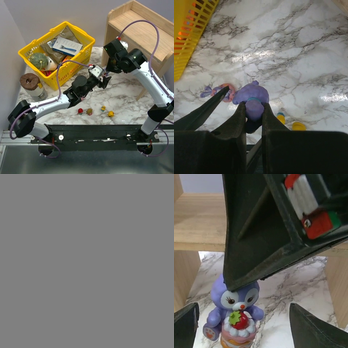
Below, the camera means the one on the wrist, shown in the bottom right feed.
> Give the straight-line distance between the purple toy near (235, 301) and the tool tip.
The fingertips are 0.016 metres from the purple toy near (235, 301).
